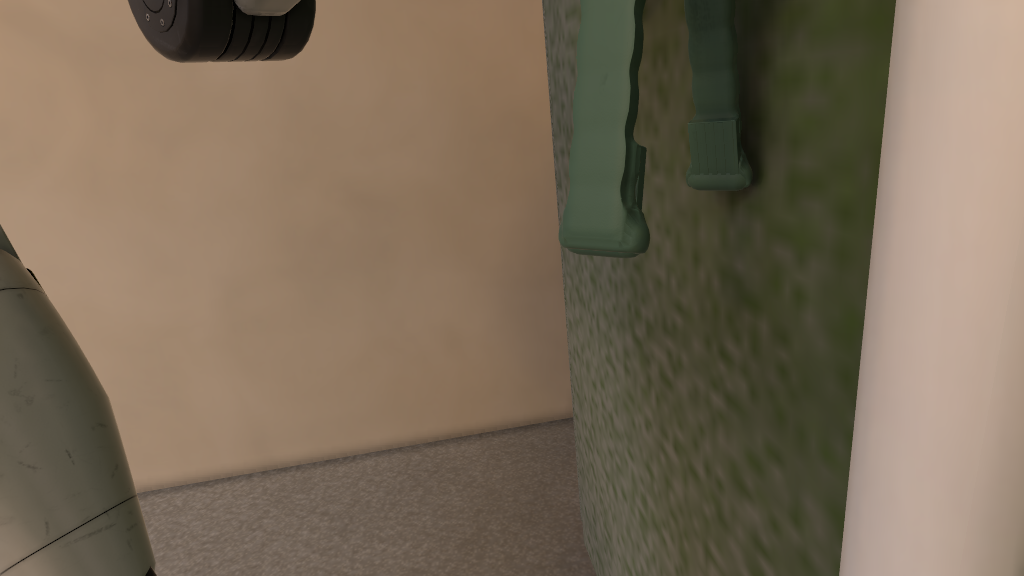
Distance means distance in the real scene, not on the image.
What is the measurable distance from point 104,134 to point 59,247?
28.0cm

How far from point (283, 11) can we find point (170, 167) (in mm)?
1053

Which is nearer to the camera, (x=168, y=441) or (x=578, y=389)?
(x=578, y=389)

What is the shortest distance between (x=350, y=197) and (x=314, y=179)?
0.291 feet

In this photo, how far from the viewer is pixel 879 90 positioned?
221 millimetres

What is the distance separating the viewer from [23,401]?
34.2 centimetres

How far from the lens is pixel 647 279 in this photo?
1.633 feet

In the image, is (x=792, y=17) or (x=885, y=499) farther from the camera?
(x=792, y=17)

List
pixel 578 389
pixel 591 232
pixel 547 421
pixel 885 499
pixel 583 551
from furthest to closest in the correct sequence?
pixel 547 421, pixel 583 551, pixel 578 389, pixel 591 232, pixel 885 499

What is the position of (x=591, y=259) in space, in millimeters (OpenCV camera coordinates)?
(93, -33, 670)

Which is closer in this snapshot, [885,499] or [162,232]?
[885,499]

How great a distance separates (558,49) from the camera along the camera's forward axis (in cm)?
68.2

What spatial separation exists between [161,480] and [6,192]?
2.520 ft

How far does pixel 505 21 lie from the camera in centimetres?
129.1

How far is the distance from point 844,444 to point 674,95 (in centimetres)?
24.5

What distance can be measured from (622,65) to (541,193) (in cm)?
123.3

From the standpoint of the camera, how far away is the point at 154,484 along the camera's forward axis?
148.4 cm

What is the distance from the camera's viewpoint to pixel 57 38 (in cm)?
116.8

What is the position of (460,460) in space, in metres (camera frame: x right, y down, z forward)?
(-0.133, 0.445, 1.479)

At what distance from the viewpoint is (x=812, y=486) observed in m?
0.301

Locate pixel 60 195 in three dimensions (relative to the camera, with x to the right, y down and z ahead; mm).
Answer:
(-986, -202, 1253)

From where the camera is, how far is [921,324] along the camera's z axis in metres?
0.111

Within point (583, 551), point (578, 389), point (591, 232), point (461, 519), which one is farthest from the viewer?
point (461, 519)
